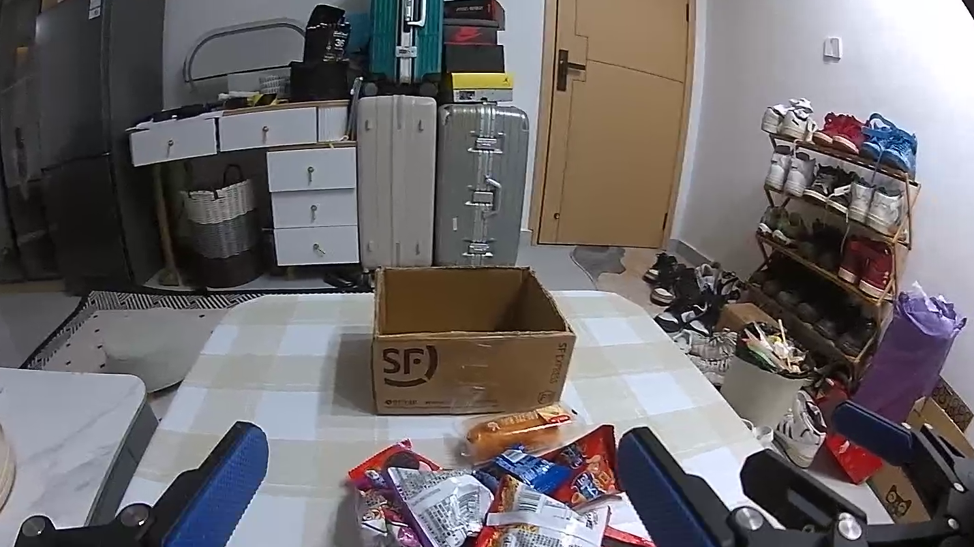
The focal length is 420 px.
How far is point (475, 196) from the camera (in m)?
1.602
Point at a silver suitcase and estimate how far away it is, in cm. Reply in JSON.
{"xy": [482, 186], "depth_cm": 158.2}
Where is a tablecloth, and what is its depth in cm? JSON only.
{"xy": [276, 355], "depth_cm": 52.4}
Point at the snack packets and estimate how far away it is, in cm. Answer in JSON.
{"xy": [508, 519], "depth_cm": 26.5}
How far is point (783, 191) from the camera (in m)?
1.194
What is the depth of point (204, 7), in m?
1.431
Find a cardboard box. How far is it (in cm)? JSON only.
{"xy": [469, 355], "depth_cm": 40.5}
